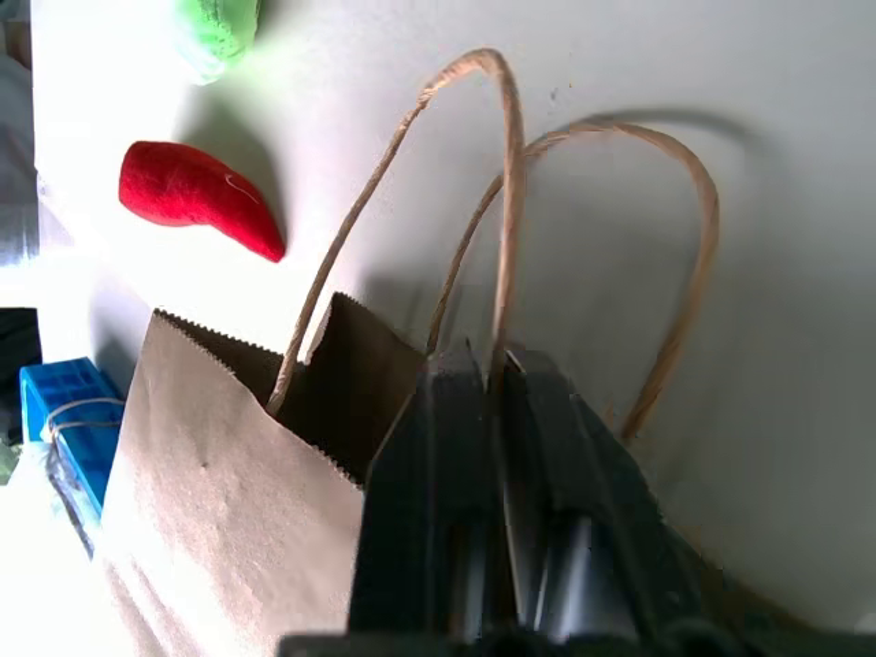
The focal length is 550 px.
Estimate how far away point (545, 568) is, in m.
0.068
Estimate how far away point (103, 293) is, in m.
0.437
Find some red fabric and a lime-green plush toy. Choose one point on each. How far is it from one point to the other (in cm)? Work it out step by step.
Red fabric: at (171, 184), depth ≈ 26.0 cm
Lime-green plush toy: at (214, 30), depth ≈ 21.7 cm
Offset across the image ≈ 6.3 cm
Depth offset = 26.0 - 21.7 = 4.3 cm
Total distance = √(offset across the image² + depth offset²) = √(6.3² + 4.3²) = 7.6 cm
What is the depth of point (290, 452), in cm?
11.5
